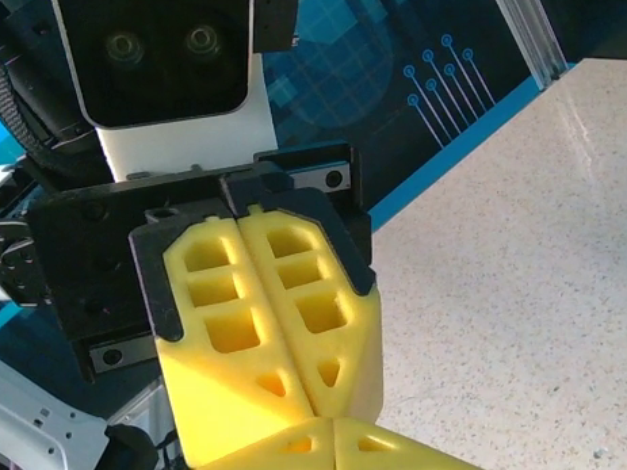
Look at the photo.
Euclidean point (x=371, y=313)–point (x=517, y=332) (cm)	41.5
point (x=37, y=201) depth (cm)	13.9
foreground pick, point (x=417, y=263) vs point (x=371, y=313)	point (x=371, y=313)
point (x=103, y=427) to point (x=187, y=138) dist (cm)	43.3
